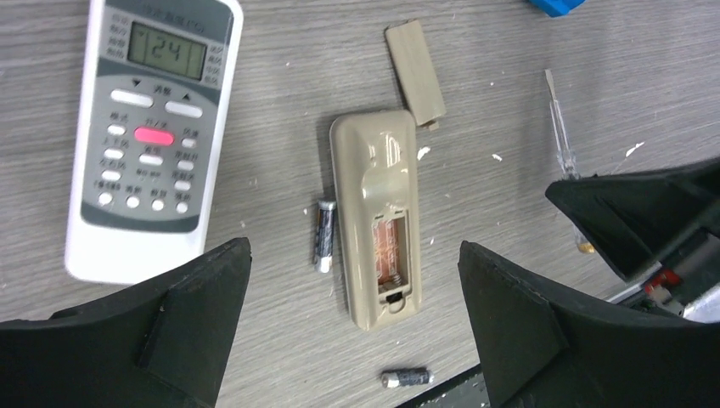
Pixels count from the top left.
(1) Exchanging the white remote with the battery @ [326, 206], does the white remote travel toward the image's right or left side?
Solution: Right
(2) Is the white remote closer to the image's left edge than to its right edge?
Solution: Yes
